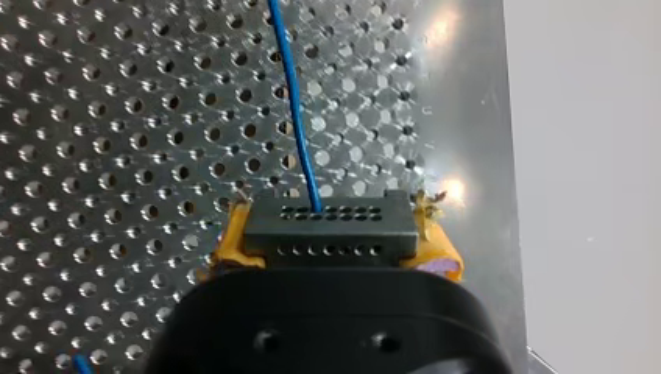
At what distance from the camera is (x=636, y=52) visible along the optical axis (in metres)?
0.308

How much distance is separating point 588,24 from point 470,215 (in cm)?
14.7

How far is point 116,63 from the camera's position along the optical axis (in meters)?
0.258

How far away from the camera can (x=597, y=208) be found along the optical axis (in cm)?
31.3

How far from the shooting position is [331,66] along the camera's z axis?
274 mm

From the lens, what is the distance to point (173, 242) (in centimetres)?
27.0

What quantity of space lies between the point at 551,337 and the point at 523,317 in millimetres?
35

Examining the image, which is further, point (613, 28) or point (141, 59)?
point (613, 28)

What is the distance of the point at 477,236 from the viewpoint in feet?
0.967

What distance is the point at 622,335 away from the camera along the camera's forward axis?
1.058ft

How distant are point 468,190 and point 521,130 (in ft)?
0.182

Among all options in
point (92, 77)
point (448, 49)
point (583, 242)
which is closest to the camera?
point (92, 77)

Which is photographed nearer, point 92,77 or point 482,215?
point 92,77

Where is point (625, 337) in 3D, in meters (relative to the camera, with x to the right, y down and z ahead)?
(0.201, 0.094, 0.323)

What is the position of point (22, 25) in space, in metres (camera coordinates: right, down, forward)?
(-0.166, -0.093, 0.250)

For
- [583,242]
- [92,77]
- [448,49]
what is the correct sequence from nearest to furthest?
[92,77] → [448,49] → [583,242]

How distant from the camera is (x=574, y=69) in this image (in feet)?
1.000

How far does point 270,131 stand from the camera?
10.63 inches

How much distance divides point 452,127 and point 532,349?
157 mm

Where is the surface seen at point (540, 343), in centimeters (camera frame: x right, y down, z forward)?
(13.8, 9.5, 31.3)

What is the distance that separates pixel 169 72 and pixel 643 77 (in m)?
0.299

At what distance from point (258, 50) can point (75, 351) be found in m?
0.201

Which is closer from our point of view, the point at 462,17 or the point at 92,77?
the point at 92,77
